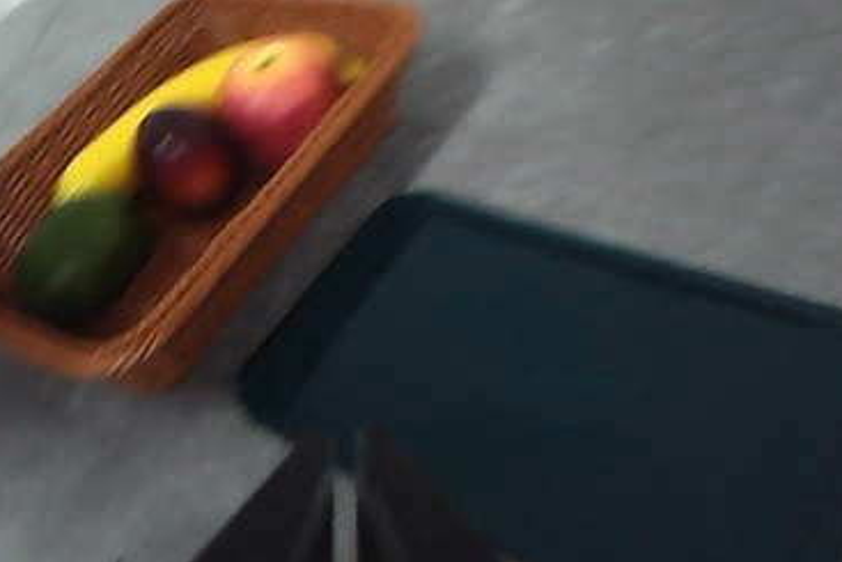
Q1. As the camera sees it, on which side, left or right, is the avocado at (x=88, y=246) free to be touched without a sideways swipe also catching the red apple at (x=278, y=90)?
a) right
b) left
A1. b

Q2. From the viewpoint of someone looking back toward the camera, is the dark teal tray at (x=666, y=434) on their right or left?
a) left
b) right
A2. a

Q3. After a 180-degree roll of the camera about its lens axis, is the red apple at (x=278, y=90) pictured to the left or right of the avocado at (x=88, y=246)?
a) right
b) left
A3. b

